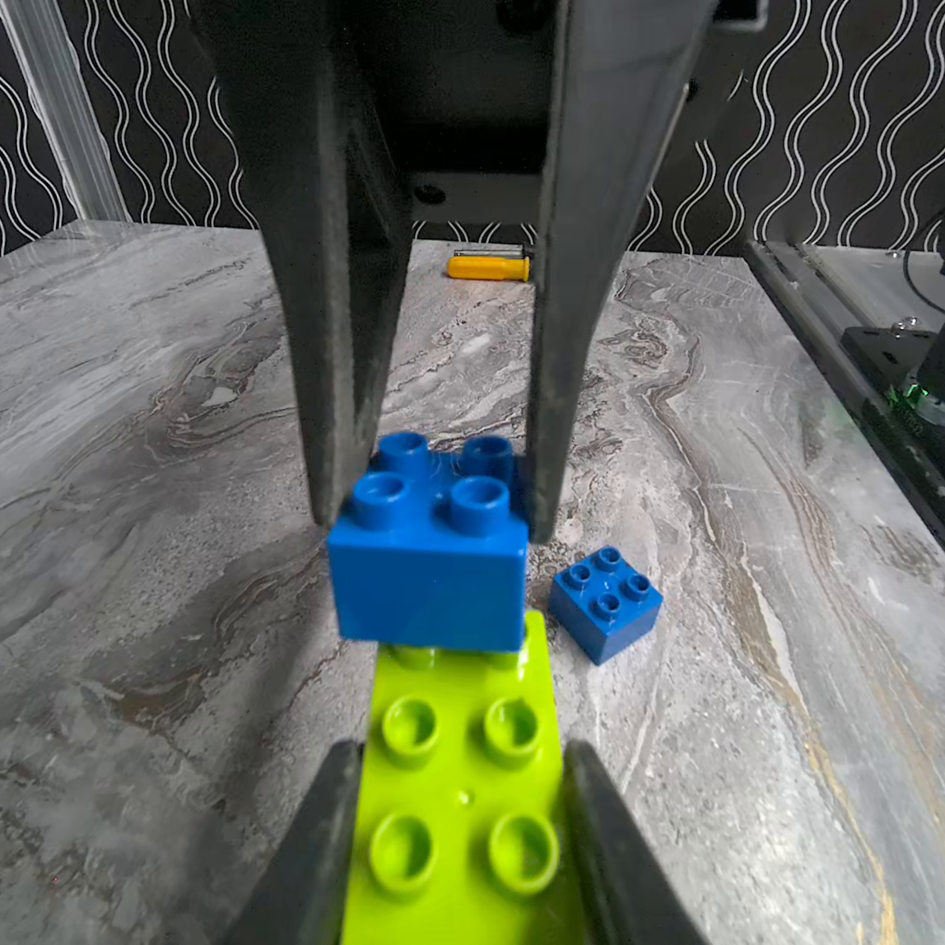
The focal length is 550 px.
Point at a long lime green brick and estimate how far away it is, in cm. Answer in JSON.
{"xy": [466, 910], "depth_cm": 6.7}
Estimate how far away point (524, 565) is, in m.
0.088
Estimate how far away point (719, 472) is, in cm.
31.1
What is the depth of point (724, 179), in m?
0.560
